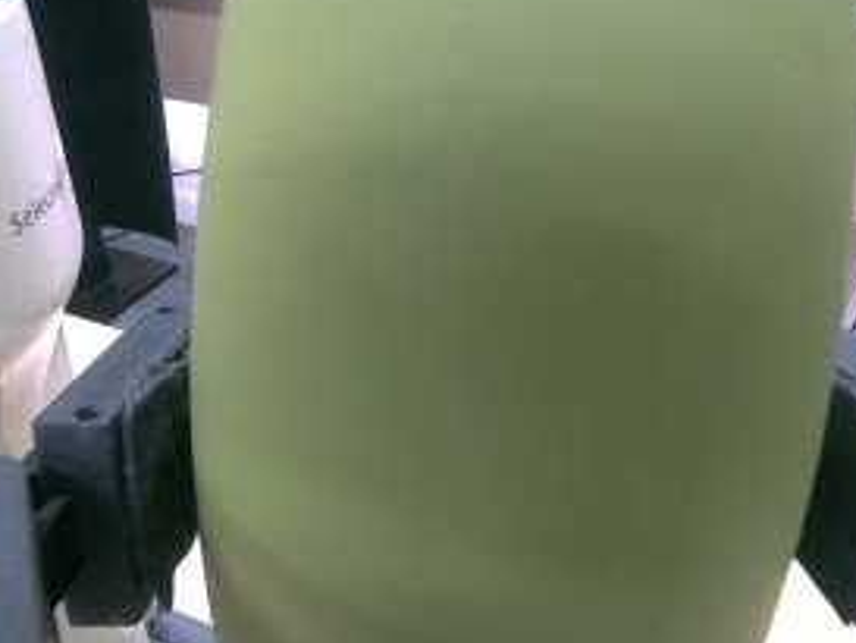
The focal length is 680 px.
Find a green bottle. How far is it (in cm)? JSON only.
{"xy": [531, 261], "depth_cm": 5.5}
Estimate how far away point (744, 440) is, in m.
0.06
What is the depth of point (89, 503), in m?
0.07
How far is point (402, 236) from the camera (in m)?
0.06
